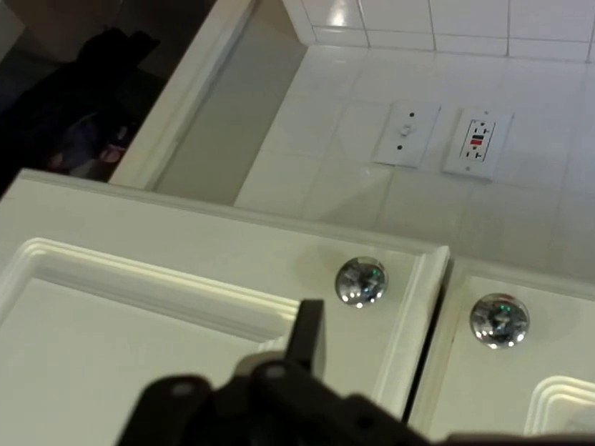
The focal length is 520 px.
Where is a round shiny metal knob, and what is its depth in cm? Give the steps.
Position in the image: (499, 316)
Opposite edges: (470, 320), (529, 320)
Size in pixels = 529 - 470 = 59 px
Actual size ≈ 3.2 cm
Distance from the camera = focal length * actual size / size in pixels = 520 * 3.2 / 59 = 28.2 cm
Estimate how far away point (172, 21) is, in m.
2.357
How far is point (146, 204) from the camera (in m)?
0.390
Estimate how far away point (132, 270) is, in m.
0.367
